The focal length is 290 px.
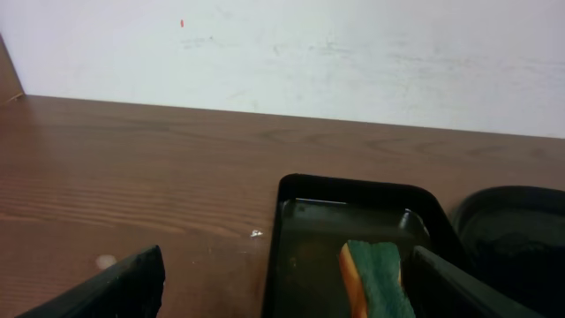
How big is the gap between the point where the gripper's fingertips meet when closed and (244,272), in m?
0.200

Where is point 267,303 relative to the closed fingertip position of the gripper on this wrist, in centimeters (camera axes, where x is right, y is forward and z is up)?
(-1.3, 14.7, -8.8)

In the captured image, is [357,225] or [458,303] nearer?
[458,303]

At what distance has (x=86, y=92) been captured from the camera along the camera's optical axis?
0.598 metres

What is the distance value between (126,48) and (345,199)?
0.496 meters

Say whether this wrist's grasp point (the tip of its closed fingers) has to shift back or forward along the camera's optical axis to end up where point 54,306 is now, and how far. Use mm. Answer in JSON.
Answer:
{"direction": "back", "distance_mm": 33}

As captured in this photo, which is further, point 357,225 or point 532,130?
point 532,130

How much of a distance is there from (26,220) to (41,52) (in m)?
0.417

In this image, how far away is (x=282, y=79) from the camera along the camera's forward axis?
1.842 ft

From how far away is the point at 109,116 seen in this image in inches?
21.54

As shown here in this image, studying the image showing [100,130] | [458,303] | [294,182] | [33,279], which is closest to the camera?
[458,303]

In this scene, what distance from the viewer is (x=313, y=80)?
55.9 centimetres

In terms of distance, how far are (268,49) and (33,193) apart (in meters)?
0.415

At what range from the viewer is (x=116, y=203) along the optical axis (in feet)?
1.132

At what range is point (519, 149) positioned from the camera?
551 millimetres

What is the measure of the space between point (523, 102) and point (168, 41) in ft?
2.359

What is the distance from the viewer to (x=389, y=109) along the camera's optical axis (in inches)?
23.23

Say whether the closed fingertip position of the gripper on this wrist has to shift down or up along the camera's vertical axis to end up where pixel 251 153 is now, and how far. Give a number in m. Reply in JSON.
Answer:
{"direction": "up", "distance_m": 0.044}

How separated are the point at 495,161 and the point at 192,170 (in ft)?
1.701

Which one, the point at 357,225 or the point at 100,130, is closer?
the point at 357,225

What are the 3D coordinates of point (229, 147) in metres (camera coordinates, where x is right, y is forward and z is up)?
(-0.093, 0.478, 0.020)

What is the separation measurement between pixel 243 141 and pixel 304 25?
0.233 meters

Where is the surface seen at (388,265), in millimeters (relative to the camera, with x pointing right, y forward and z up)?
(94, 259, -96)

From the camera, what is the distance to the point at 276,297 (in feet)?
0.830

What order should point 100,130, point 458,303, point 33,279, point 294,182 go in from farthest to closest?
point 100,130 → point 294,182 → point 33,279 → point 458,303

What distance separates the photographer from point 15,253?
0.277 meters

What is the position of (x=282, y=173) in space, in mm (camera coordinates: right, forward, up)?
(-4, 425, -20)
